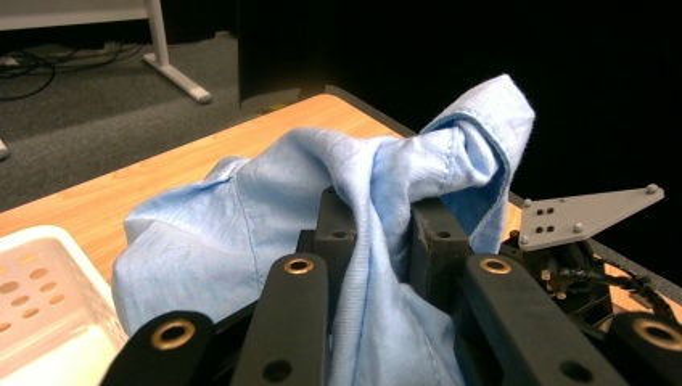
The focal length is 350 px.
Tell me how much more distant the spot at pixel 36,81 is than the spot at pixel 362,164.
roughly 4.4 feet

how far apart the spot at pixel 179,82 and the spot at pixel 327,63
roughly 2.7 feet

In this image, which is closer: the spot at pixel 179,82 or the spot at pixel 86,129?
the spot at pixel 86,129

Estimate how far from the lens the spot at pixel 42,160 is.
roughly 3.8 feet

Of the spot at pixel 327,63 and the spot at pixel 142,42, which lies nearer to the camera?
the spot at pixel 327,63

